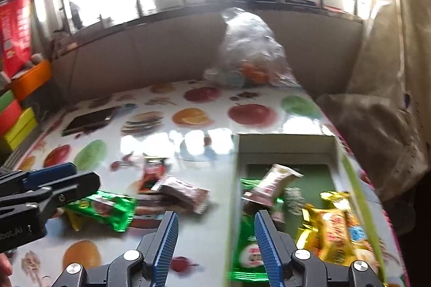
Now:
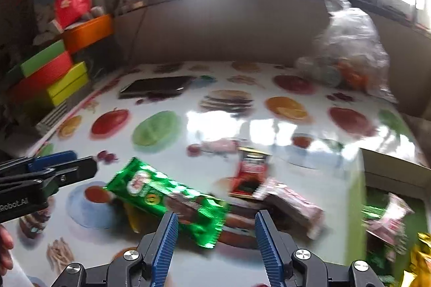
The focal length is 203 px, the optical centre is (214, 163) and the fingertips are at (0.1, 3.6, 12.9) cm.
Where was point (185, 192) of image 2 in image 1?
[106, 196]
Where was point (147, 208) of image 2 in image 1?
[81, 211]
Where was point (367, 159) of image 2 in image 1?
[247, 142]
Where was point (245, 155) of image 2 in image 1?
[148, 161]
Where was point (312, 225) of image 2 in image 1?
[197, 203]
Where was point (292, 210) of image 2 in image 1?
[179, 193]
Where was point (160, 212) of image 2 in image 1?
[89, 212]
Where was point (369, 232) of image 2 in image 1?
[244, 199]
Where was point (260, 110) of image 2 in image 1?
[167, 124]
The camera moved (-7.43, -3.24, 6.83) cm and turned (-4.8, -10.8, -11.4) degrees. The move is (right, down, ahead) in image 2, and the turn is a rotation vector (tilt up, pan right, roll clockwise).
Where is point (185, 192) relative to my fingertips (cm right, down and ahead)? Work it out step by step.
In image 1: (106, 196)
Lens distortion: too large to triangulate
Depth ≈ 20.4 cm
Right of the camera = (x - centre x) * depth / focal length = (185 - 214) * 20.4 / 203 = -2.9 cm
Down from the camera = (y - centre y) * depth / focal length = (192 - 163) * 20.4 / 203 = 2.9 cm
Offset = (right, down, depth) - fingertips = (-2.9, 2.9, 20.4) - (0.1, 3.6, 12.9) = (-3.0, -0.7, 7.5) cm
Would closing now pinch that exact spot? no
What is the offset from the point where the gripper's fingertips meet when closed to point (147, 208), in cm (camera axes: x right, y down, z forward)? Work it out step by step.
In image 1: (81, 211)
Lens distortion: large, but it mostly cancels out here
Corrected for the turn = (81, 211) rotated by (4.8, 10.8, 11.4) degrees = (127, 169)
Shift in y = 169 - 208 = -39 px
Pixels from centre = 169 - 163 = 6 px
Depth = (focal length * move down - pixels from centre * move ahead) / shift = (203 * (-3.24) - 6 * 6.83) / (-39) = (-657.72 - 40.98) / (-39) = -698.7 / (-39) = 17.9 cm
Right of the camera ≈ -6.3 cm
Down from the camera ≈ 4.2 cm
Offset = (right, down, depth) - fingertips = (-6.3, 4.2, 17.9) - (0.1, 3.6, 12.9) = (-6.4, 0.6, 5.0) cm
Would closing now pinch that exact spot? no
